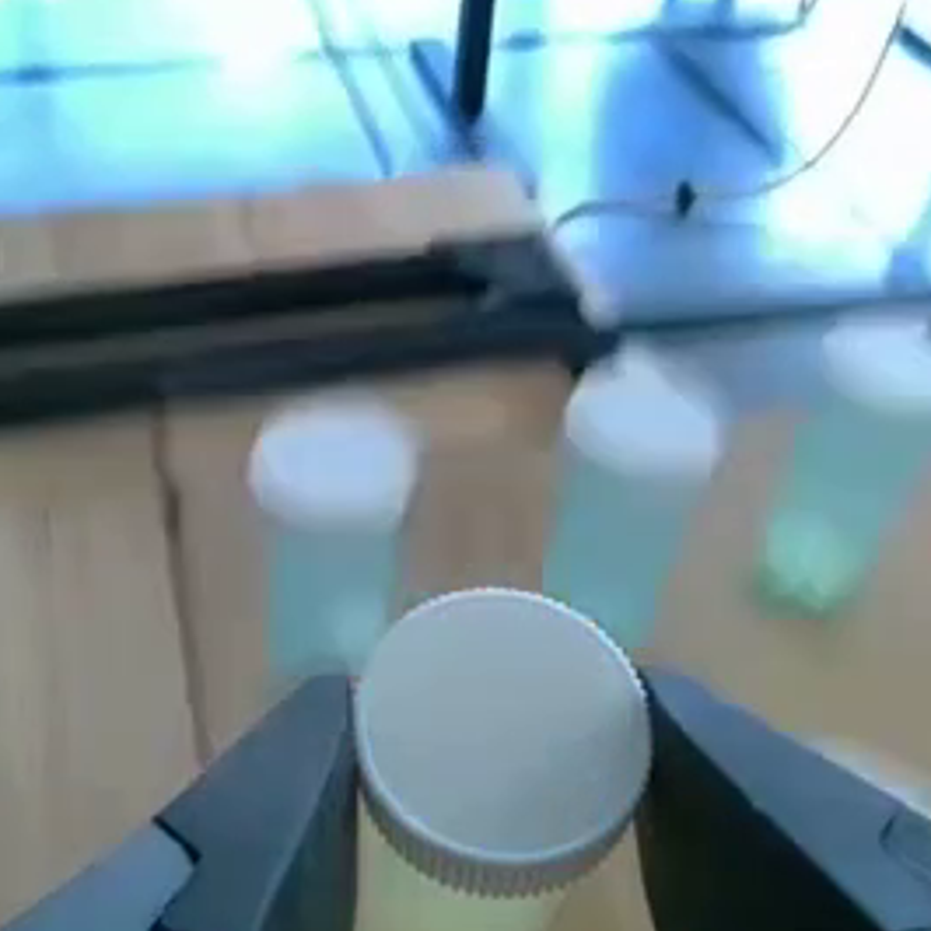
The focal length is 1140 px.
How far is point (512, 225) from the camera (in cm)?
61.9
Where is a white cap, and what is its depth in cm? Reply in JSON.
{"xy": [502, 698], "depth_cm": 10.0}
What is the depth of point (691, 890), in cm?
8.5
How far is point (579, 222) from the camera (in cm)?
235.4
